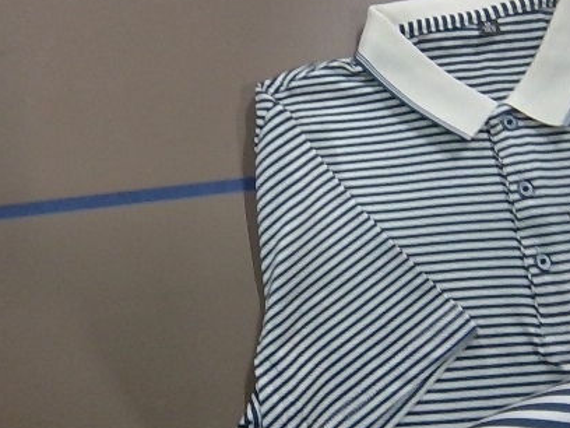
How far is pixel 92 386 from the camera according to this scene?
0.415 m

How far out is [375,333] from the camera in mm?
432

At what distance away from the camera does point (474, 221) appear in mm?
455

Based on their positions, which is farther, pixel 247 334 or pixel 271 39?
pixel 271 39

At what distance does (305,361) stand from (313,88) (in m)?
0.193

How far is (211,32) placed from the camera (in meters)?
0.481

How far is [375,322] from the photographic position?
1.422ft

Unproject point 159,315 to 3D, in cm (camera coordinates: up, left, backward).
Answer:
(-6.7, 8.3, -42.9)

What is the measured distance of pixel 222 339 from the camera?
42.8 centimetres

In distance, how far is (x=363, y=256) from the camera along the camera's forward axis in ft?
1.454

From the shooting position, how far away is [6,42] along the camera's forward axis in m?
0.469

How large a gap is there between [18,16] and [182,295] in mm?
245

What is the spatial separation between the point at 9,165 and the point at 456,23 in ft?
1.122

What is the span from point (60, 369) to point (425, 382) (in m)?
0.236

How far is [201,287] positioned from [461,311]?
0.562 feet

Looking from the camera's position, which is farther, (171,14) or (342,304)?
(171,14)

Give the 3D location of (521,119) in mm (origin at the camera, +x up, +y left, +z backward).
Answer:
(67, -168, -475)

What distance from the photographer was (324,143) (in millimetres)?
464

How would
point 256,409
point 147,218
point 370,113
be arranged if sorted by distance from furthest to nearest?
point 370,113 > point 147,218 > point 256,409

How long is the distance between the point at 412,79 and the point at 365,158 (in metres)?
0.069

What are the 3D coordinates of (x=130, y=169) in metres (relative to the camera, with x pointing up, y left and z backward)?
(0.031, 0.109, -0.451)

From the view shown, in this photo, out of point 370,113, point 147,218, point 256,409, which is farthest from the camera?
point 370,113

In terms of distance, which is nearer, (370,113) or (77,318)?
(77,318)
